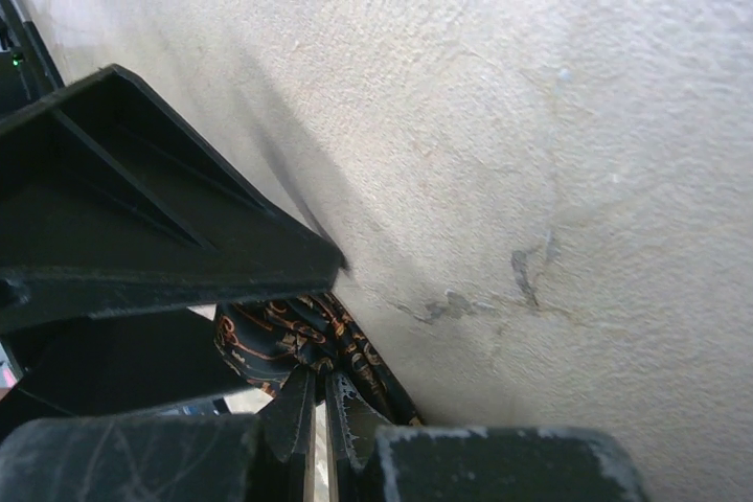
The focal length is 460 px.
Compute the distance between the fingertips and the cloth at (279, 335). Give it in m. 0.018 meters
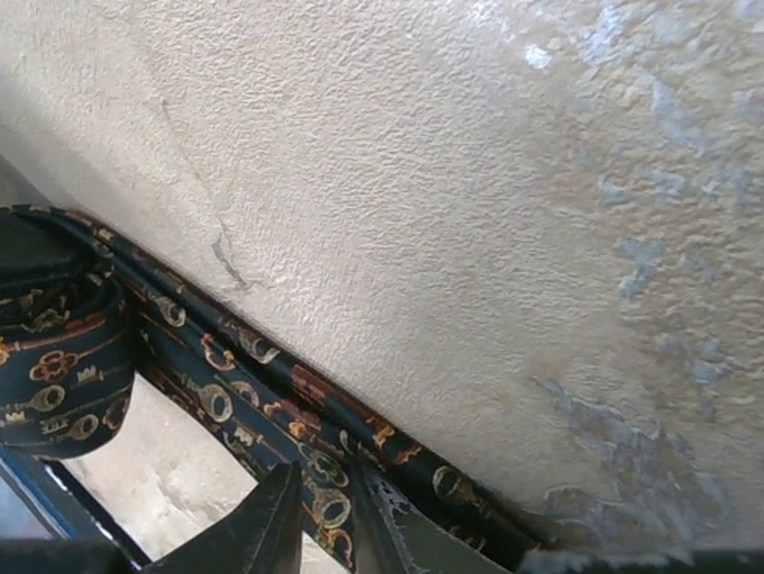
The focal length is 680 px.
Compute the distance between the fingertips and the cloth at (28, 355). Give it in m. 0.075 meters
